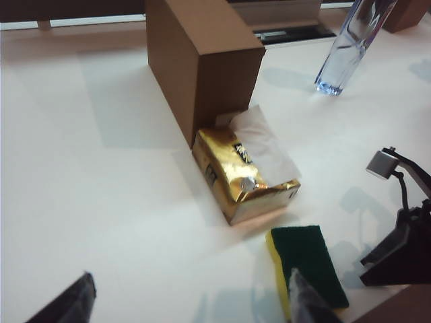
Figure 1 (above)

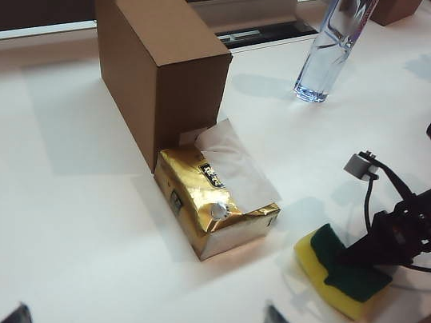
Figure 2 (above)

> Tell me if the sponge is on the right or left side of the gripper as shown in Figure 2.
Right
